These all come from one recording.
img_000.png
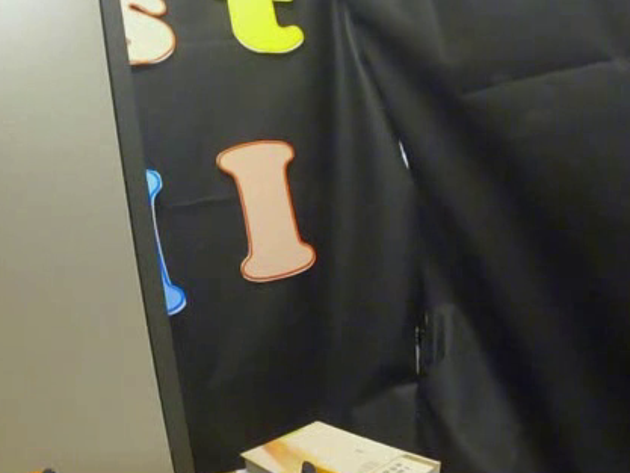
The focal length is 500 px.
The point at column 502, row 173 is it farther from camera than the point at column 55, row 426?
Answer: Yes.
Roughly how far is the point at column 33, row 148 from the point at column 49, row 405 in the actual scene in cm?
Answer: Close to 20.3 centimeters.
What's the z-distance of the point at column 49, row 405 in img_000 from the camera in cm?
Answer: It's roughly 26.9 centimeters from the lens.
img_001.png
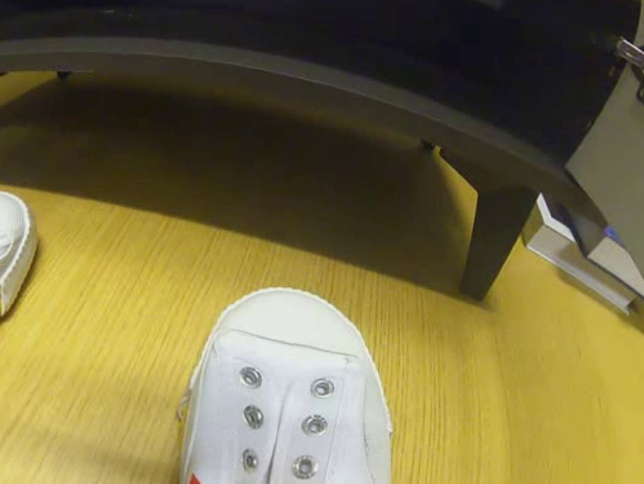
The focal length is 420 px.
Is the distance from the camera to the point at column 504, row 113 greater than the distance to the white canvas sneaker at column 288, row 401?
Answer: Yes.
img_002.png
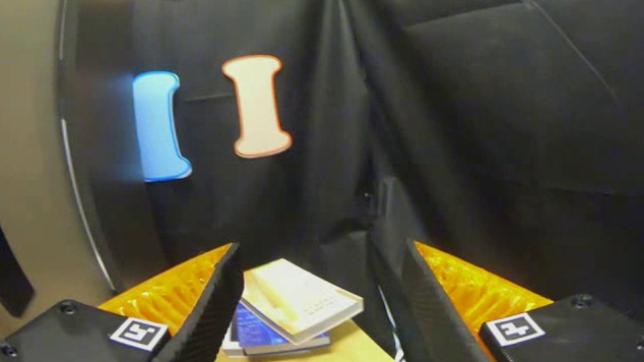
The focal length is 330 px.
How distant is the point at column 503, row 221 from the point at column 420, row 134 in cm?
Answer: Somewhere around 29.9 centimeters.
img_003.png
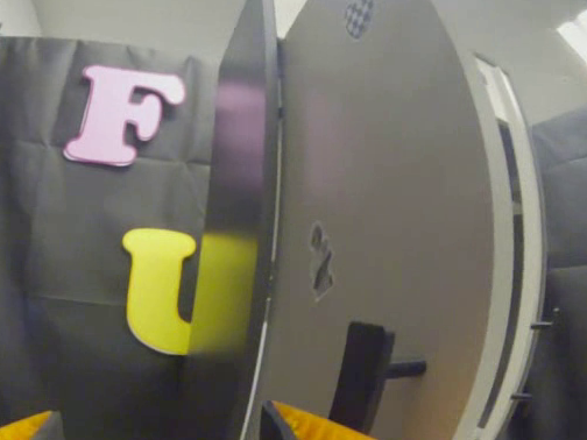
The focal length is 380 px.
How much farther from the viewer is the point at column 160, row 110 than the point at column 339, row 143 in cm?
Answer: Roughly 60.2 centimeters farther from the camera.
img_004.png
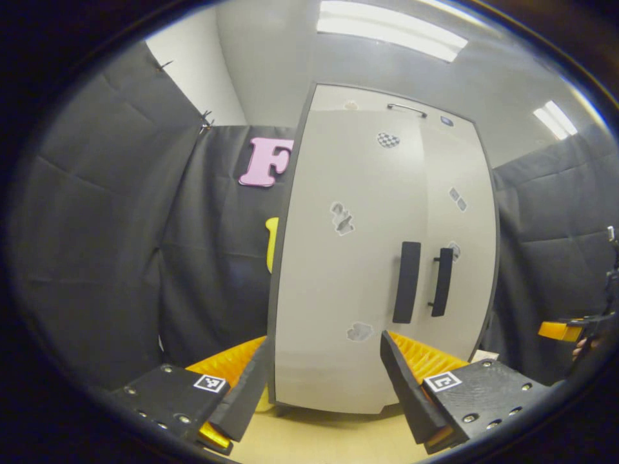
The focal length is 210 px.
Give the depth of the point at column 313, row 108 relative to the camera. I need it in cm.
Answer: It's about 45.6 centimeters away.
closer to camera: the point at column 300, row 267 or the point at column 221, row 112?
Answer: That's the point at column 300, row 267.
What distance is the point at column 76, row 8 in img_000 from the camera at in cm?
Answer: Close to 29.1 centimeters.
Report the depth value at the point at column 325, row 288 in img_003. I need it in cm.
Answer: 30.8 centimeters, roughly.
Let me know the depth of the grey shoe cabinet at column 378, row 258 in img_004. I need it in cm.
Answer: Roughly 38.1 centimeters from the viewpoint.
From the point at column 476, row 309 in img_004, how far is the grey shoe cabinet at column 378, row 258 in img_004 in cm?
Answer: Around 36.8 centimeters, point to point.
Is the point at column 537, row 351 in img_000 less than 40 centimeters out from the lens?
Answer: No.
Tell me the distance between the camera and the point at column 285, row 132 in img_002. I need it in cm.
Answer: 86.6 centimeters.
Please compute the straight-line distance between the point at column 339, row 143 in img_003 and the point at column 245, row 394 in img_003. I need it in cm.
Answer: Best guess: 29.9 centimeters.
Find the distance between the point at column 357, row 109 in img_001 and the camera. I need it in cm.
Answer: 17.4 centimeters from the camera.
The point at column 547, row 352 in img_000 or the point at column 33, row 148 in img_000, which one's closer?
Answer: The point at column 33, row 148 in img_000 is closest.
